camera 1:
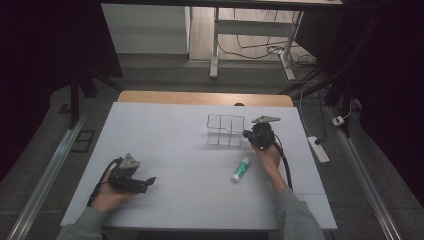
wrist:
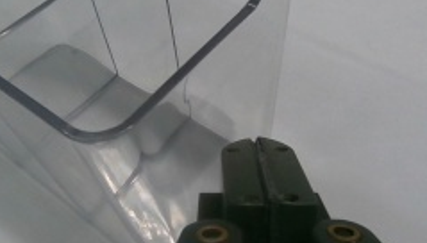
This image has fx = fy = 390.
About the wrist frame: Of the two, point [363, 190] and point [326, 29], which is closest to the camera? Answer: Point [363, 190].
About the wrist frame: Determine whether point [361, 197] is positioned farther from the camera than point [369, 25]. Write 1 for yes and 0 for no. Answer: 0
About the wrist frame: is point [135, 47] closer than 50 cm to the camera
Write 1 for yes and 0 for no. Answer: 1
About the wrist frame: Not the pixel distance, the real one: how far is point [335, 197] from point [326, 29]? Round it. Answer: ~10 cm.
